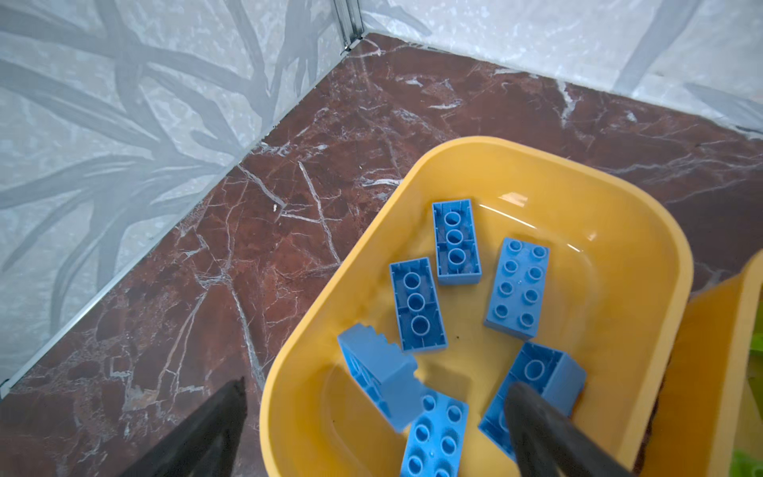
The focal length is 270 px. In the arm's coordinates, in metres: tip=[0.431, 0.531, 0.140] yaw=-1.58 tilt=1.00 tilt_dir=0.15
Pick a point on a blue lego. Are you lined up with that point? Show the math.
Blue lego: pixel (382, 368)
Going straight down, the gripper lands at: (394, 396)
Error right in the image: about -0.005 m
Error up in the image: about 0.013 m
Image right, in the arm's axes = (cos(yaw), sin(yaw)) = (cos(-1.58), sin(-1.58)) = (-0.009, -1.000)
Image up, in the arm's axes = (-sin(yaw), cos(yaw)) = (1.000, -0.009)
Move = error right * image right + error up * image up = -0.005 * (-0.009, -1.000) + 0.013 * (1.000, -0.009) = (0.013, 0.005) m
Goal = tip + move = (0.431, 0.531) + (0.013, 0.005) = (0.444, 0.536) m
Distance to move = sqrt(0.013^2 + 0.005^2) = 0.014 m
Lined up (within 0.02 m)? 0.014 < 0.02, so yes
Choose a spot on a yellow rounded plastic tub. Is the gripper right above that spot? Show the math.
Yellow rounded plastic tub: pixel (618, 282)
Going straight down, the gripper lands at: (394, 396)
Error right in the image: about 0.149 m
Error up in the image: about 0.062 m
Image right, in the arm's axes = (cos(yaw), sin(yaw)) = (cos(-1.58), sin(-1.58)) = (-0.009, -1.000)
Image up, in the arm's axes = (-sin(yaw), cos(yaw)) = (1.000, -0.009)
Move = error right * image right + error up * image up = 0.149 * (-0.009, -1.000) + 0.062 * (1.000, -0.009) = (0.061, -0.150) m
Goal = tip + move = (0.431, 0.531) + (0.061, -0.150) = (0.492, 0.381) m
Distance to move = sqrt(0.061^2 + (-0.150)^2) = 0.162 m
Lined up (within 0.02 m)? 0.162 >= 0.02, so no
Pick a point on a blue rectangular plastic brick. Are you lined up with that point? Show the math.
Blue rectangular plastic brick: pixel (459, 269)
Going straight down, the gripper lands at: (394, 396)
Error right in the image: about 0.049 m
Error up in the image: about 0.081 m
Image right, in the arm's axes = (cos(yaw), sin(yaw)) = (cos(-1.58), sin(-1.58)) = (-0.009, -1.000)
Image up, in the arm's axes = (-sin(yaw), cos(yaw)) = (1.000, -0.009)
Move = error right * image right + error up * image up = 0.049 * (-0.009, -1.000) + 0.081 * (1.000, -0.009) = (0.081, -0.050) m
Goal = tip + move = (0.431, 0.531) + (0.081, -0.050) = (0.512, 0.481) m
Distance to move = sqrt(0.081^2 + (-0.050)^2) = 0.095 m
Lined up (within 0.02 m)? 0.095 >= 0.02, so no
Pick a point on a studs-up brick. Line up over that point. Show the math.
Studs-up brick: pixel (512, 317)
Going straight down, the gripper lands at: (394, 396)
Error right in the image: about 0.079 m
Error up in the image: about 0.045 m
Image right, in the arm's axes = (cos(yaw), sin(yaw)) = (cos(-1.58), sin(-1.58)) = (-0.009, -1.000)
Image up, in the arm's axes = (-sin(yaw), cos(yaw)) = (1.000, -0.009)
Move = error right * image right + error up * image up = 0.079 * (-0.009, -1.000) + 0.045 * (1.000, -0.009) = (0.044, -0.079) m
Goal = tip + move = (0.431, 0.531) + (0.044, -0.079) = (0.475, 0.452) m
Distance to move = sqrt(0.044^2 + (-0.079)^2) = 0.090 m
Lined up before moving (within 0.02 m)? 0.090 >= 0.02, so no
